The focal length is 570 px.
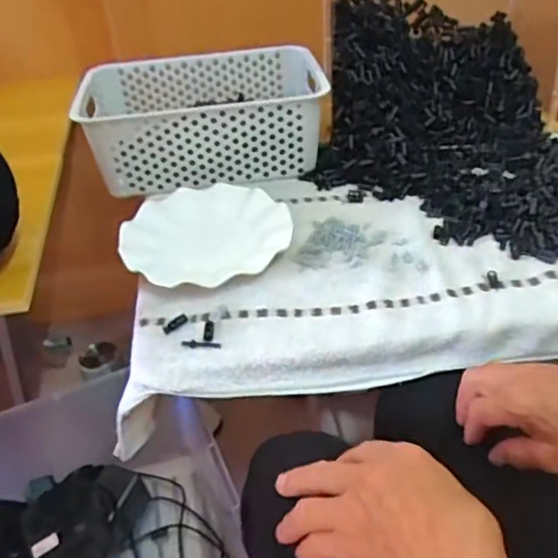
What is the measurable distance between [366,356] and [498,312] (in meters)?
0.13

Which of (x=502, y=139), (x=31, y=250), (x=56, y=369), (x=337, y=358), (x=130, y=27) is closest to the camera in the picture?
(x=337, y=358)

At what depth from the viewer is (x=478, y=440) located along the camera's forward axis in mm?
475

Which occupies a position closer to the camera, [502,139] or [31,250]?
[31,250]

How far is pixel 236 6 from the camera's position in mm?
934

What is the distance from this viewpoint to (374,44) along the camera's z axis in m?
0.78

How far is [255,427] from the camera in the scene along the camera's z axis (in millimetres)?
784

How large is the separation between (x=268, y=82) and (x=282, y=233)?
0.34 m

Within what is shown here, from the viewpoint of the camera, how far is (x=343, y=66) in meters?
0.74

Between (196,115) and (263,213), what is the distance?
141 millimetres

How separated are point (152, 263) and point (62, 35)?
592 millimetres

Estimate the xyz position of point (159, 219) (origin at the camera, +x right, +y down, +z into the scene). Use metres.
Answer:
(-0.137, -0.068, 0.653)

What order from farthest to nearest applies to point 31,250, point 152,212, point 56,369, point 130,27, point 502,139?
point 56,369 > point 130,27 > point 502,139 > point 152,212 > point 31,250

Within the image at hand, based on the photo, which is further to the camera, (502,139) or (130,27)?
(130,27)

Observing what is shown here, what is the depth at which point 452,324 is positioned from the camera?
1.702 feet

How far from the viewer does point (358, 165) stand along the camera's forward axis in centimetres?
70.4

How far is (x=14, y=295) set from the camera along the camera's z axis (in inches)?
21.21

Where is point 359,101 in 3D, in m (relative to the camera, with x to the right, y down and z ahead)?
(0.103, -0.228, 0.731)

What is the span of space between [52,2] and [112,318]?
0.62m

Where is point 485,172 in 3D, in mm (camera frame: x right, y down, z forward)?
(262, -135, 719)

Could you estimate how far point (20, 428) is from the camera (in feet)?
2.21

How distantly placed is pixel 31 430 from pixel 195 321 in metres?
0.30

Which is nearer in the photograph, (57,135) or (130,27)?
(57,135)
